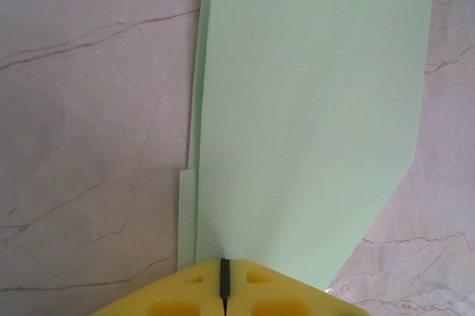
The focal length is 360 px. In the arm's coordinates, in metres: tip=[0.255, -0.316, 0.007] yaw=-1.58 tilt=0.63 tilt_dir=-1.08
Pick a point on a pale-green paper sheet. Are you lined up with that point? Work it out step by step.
Pale-green paper sheet: at (315, 33)
Spot straight below the gripper: (220, 276)
Offset right in the image ≈ 0.030 m
Offset up in the image ≈ 0.063 m
Image right, in the arm's axes = (cos(yaw), sin(yaw)) = (cos(-1.58), sin(-1.58)) = (-0.009, -1.000)
Image up, in the arm's axes = (-sin(yaw), cos(yaw)) = (1.000, -0.009)
Move = offset right × image right + offset up × image up = 0.030 × (-0.009, -1.000) + 0.063 × (1.000, -0.009) = (0.063, -0.031) m
New position = tip + move = (0.255, -0.316) + (0.063, -0.031) = (0.318, -0.347) m
Distance to move = √(0.063² + (-0.031)²) = 0.070 m
Lined up (within 0.02 m)? 0.070 ≥ 0.02, so no
